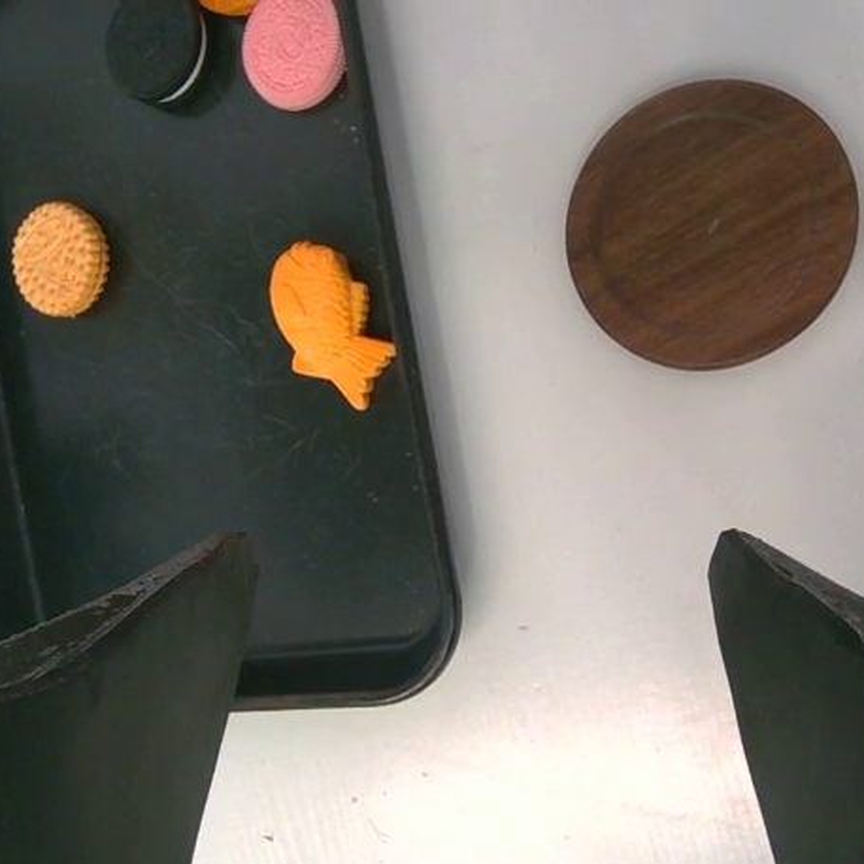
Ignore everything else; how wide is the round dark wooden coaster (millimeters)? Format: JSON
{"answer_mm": 87}
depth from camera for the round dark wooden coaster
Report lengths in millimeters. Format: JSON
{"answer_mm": 249}
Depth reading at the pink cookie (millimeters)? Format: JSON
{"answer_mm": 296}
